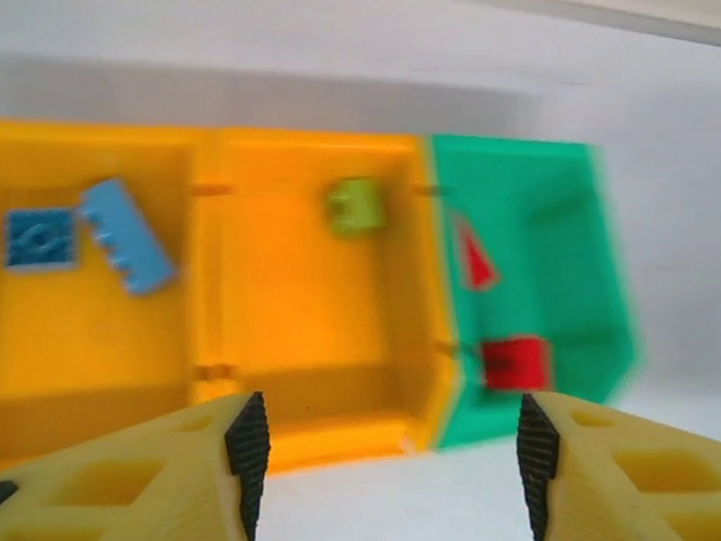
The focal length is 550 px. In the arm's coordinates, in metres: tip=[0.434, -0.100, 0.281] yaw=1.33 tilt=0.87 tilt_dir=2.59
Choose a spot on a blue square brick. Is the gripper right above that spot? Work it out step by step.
Blue square brick: pixel (39, 238)
Going straight down, the gripper lands at: (245, 424)
Error right in the picture: about -0.117 m
Error up in the picture: about 0.095 m
Picture right, in the arm's axes = (cos(yaw), sin(yaw)) = (cos(1.33), sin(1.33)) = (0.238, 0.971)
Picture up, in the arm's axes = (-sin(yaw), cos(yaw)) = (-0.971, 0.238)
Move = error right * picture right + error up * picture up = -0.117 * (0.238, 0.971) + 0.095 * (-0.971, 0.238) = (-0.120, -0.091) m
Goal = tip + move = (0.434, -0.100) + (-0.120, -0.091) = (0.314, -0.191) m
Length of the move = sqrt((-0.120)^2 + (-0.091)^2) = 0.151 m
Lined up (within 0.02 m)? 0.151 >= 0.02, so no
